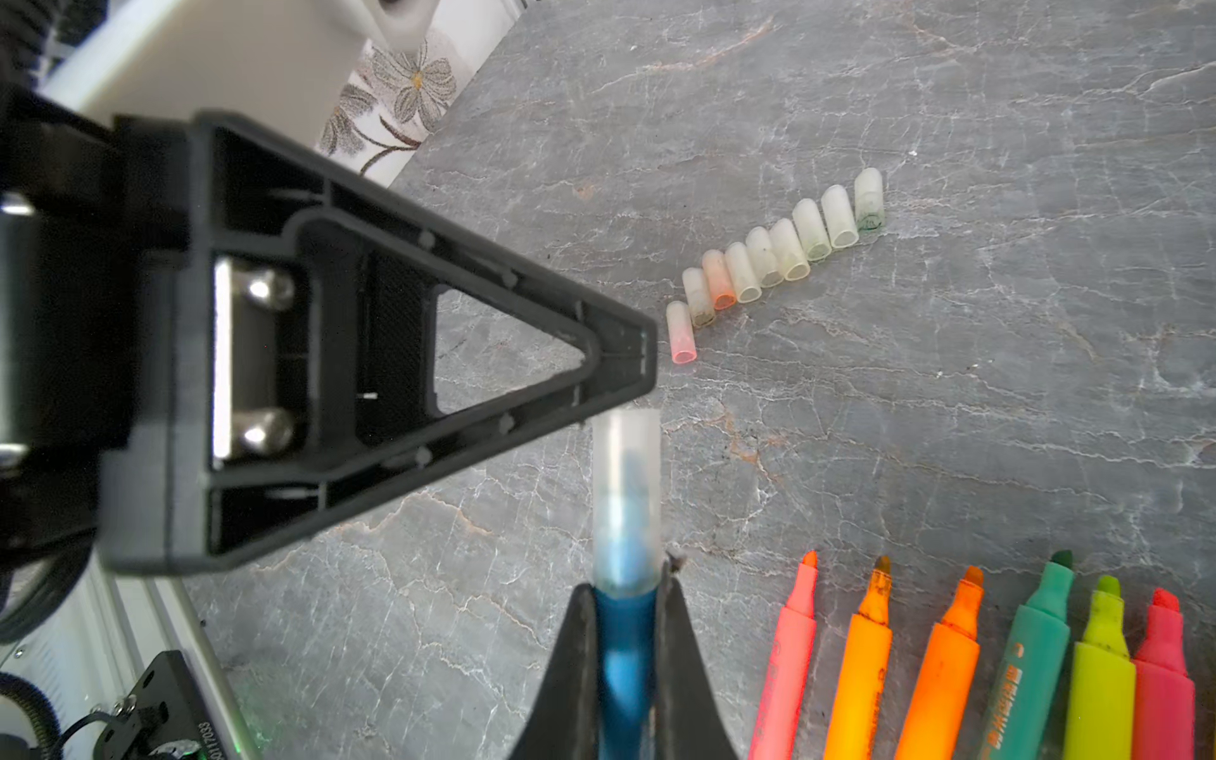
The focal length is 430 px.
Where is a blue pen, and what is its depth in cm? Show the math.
Position in the image: (622, 705)
Edges: (594, 585), (657, 584)
Span in pixels = √((657 - 594)² + (585 - 584)²) = 63 px
Actual span ≈ 1.3 cm
Distance from the camera = focal length · actual span / span in pixels = 430 · 1.3 / 63 = 8.9 cm
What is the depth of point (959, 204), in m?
0.252
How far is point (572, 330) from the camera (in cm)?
8.6
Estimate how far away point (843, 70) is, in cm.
32.7
